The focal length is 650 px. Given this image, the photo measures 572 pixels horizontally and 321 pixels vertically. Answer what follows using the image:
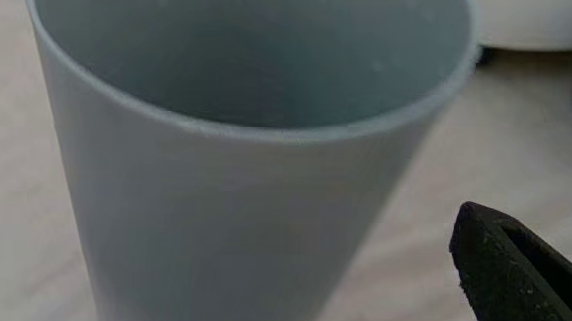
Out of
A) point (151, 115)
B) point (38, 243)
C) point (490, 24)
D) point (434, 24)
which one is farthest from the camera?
point (490, 24)

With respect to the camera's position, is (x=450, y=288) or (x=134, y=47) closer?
(x=134, y=47)

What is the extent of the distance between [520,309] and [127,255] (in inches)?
2.56

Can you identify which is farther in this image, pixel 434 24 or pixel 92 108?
pixel 434 24

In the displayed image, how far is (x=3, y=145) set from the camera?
0.761 feet

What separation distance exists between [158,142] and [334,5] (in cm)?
6.7

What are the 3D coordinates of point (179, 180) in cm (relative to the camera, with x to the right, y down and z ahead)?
(-1.6, 0.3, 9.6)

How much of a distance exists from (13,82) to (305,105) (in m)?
0.155

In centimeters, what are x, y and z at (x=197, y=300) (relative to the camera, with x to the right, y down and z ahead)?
(-1.7, 2.7, 12.3)

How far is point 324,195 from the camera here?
0.344 feet

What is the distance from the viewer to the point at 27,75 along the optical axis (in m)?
0.265

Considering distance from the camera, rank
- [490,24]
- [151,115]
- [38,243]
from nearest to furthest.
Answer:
1. [151,115]
2. [38,243]
3. [490,24]

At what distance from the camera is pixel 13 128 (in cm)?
24.0

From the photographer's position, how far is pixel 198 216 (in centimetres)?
10.2

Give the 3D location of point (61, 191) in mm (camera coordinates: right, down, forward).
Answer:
(-79, 10, 221)

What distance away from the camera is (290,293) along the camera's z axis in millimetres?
131

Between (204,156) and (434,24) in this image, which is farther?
(434,24)

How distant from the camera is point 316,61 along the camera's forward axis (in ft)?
0.499

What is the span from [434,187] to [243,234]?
0.537ft

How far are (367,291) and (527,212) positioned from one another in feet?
0.252

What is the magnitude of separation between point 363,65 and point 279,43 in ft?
0.068

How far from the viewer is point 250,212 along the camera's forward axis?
10.2cm

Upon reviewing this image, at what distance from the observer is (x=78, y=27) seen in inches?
4.90
